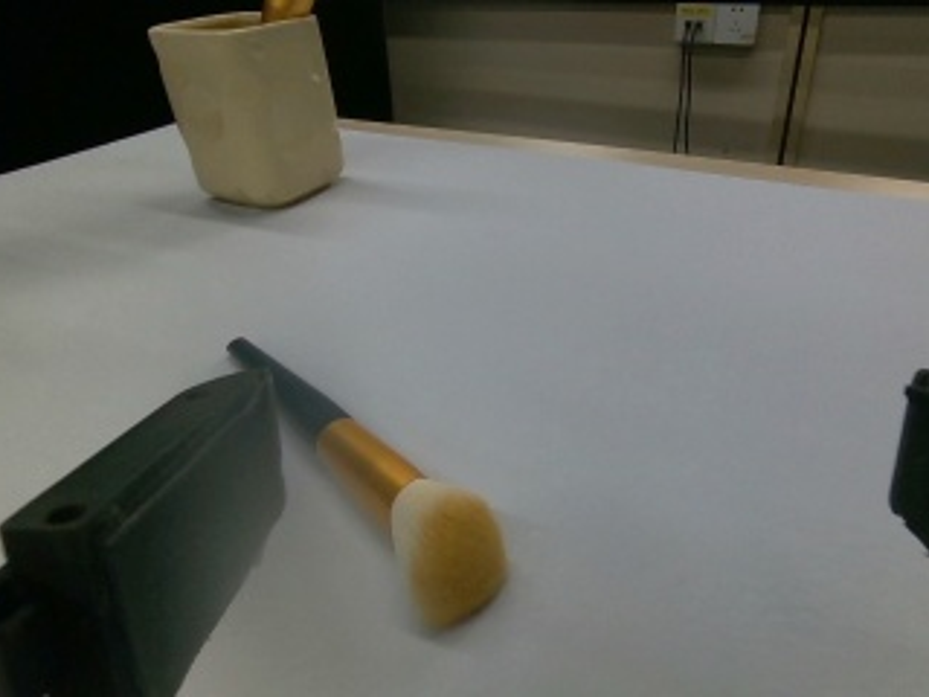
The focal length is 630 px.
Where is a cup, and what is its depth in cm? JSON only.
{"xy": [245, 65], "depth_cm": 36.2}
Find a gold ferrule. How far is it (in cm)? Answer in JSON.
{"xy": [375, 471], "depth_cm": 18.5}
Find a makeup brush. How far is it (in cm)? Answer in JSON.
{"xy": [436, 515], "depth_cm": 15.9}
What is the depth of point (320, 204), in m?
0.418
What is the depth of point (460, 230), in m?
0.372
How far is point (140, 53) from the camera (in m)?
0.874
